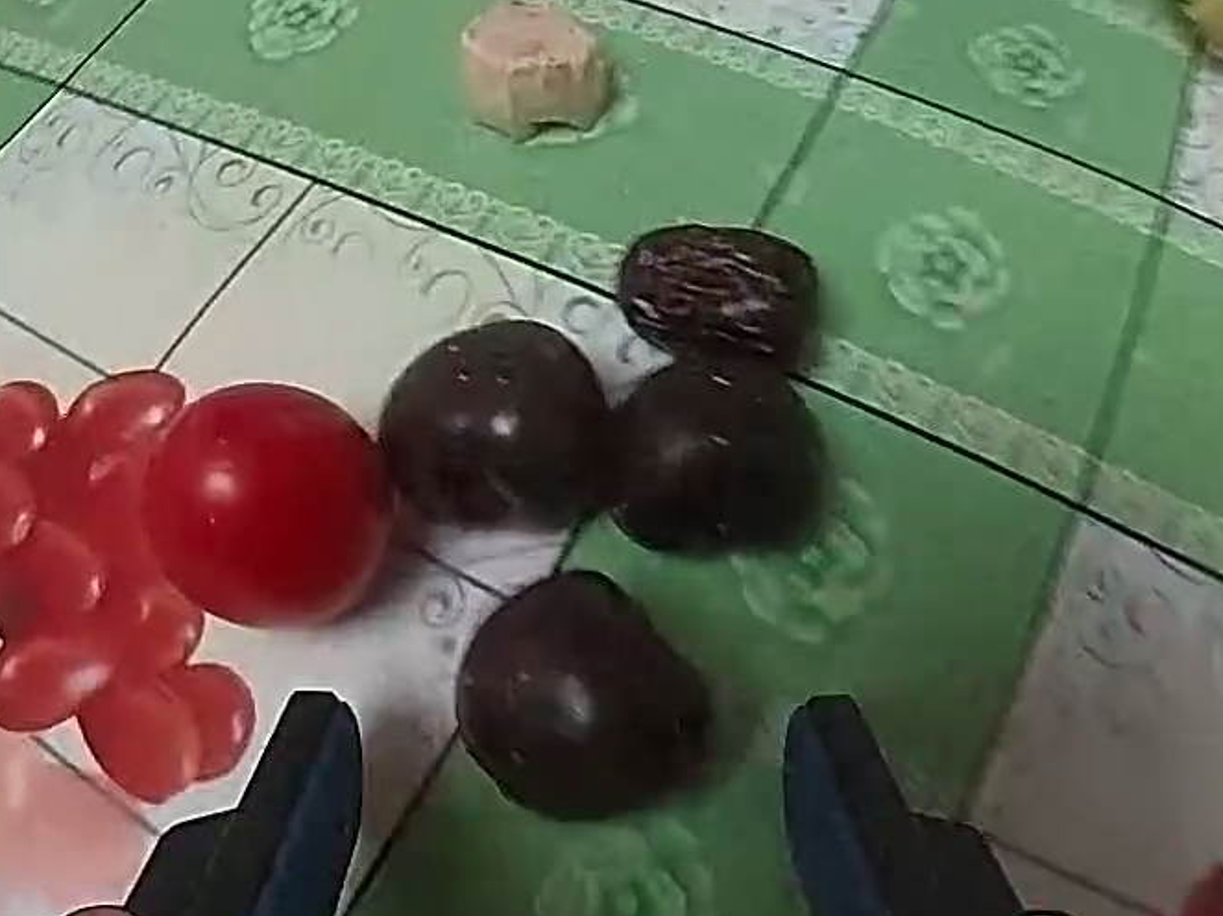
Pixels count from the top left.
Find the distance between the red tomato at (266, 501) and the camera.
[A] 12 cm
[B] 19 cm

A

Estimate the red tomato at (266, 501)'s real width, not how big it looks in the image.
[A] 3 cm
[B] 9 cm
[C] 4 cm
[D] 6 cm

A

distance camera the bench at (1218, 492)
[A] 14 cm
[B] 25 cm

A

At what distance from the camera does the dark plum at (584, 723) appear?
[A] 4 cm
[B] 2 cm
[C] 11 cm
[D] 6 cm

C

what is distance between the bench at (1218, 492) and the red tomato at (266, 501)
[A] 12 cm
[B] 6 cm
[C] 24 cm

A

